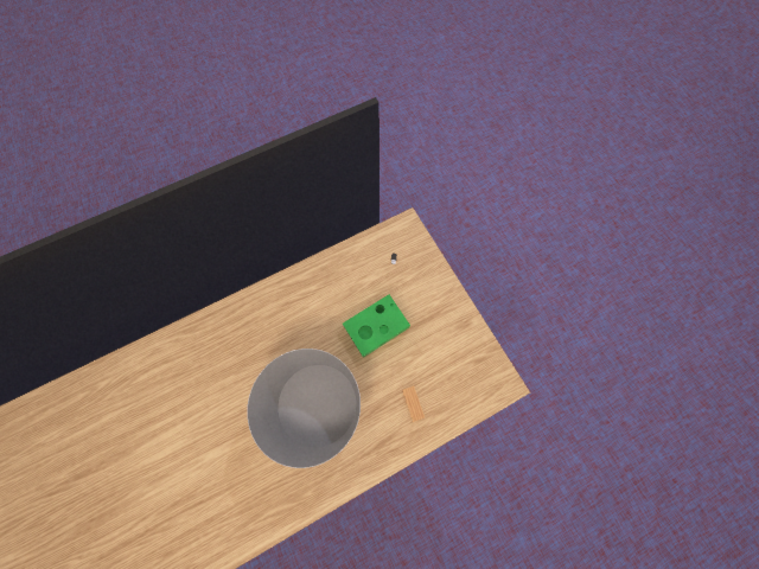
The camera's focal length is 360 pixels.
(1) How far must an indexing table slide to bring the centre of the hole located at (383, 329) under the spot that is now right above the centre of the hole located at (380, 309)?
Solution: ~5.6cm.
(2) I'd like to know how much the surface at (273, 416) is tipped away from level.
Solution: ~82°.
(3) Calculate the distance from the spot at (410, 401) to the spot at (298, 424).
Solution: ~29.0cm.
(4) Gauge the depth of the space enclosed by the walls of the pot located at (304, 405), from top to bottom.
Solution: ~16.7cm.
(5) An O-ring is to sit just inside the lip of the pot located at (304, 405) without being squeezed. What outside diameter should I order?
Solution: ~23.8cm.
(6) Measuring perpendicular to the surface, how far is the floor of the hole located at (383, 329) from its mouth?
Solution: ~1.2cm.
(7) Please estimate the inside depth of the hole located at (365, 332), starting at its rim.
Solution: ~1.7cm.
